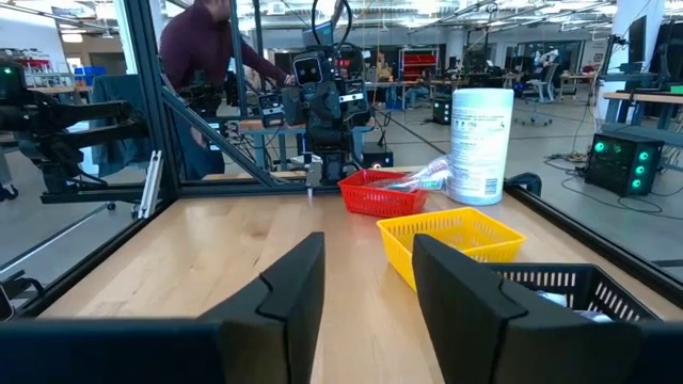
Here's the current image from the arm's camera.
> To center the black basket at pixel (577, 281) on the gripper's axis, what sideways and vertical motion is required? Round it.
24 centimeters right and 16 centimeters down.
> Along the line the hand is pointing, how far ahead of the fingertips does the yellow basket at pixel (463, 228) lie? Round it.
About 37 centimeters.
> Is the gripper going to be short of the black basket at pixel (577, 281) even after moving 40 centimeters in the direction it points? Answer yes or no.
No.
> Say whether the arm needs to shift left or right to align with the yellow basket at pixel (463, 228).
Right.
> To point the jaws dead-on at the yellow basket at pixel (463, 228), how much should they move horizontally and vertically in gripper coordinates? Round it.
17 centimeters right and 18 centimeters down.
